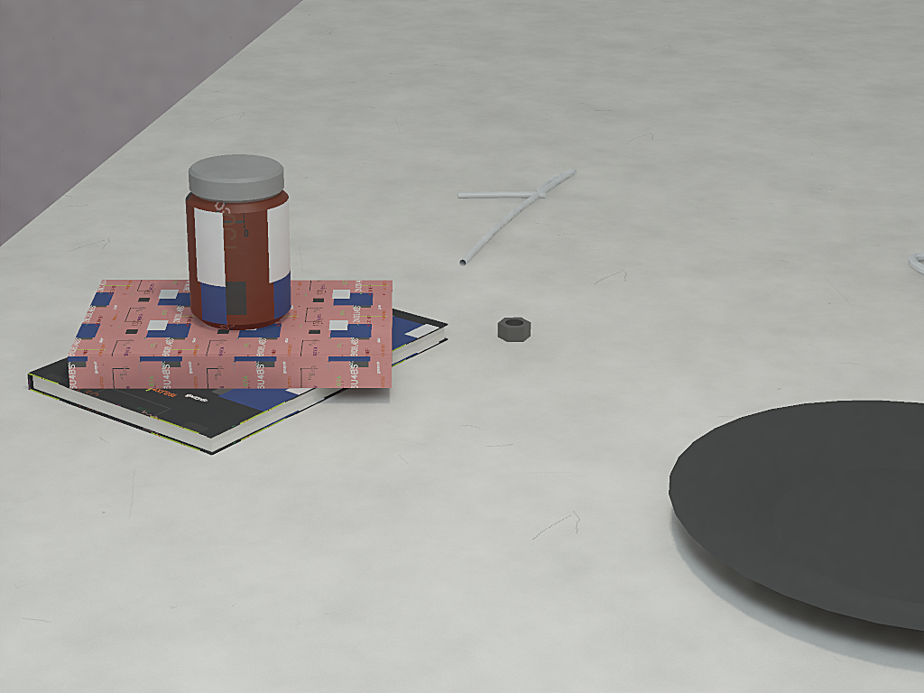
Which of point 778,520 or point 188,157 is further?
point 188,157

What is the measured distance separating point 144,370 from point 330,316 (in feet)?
0.416

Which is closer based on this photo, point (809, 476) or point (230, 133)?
point (809, 476)

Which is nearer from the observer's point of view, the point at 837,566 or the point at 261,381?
the point at 837,566

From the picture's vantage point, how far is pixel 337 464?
1.000m

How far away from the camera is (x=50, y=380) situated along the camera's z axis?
3.532 feet

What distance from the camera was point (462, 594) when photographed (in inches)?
34.12

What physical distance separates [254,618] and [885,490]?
35.7 centimetres

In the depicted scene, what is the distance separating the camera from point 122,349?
1.066 m

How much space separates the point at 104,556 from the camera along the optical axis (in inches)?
35.33

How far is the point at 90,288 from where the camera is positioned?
4.138 ft

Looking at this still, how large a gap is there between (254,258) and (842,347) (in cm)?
39.3

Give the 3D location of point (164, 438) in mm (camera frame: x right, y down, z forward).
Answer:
(-172, 53, 1029)

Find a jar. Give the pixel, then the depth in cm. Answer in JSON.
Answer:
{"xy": [238, 242], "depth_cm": 107.0}

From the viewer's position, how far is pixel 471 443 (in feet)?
3.372

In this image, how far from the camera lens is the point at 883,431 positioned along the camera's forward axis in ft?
3.341

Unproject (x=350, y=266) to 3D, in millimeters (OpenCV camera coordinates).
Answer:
(-82, -59, 1311)

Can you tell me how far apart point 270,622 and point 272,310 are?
29.9cm
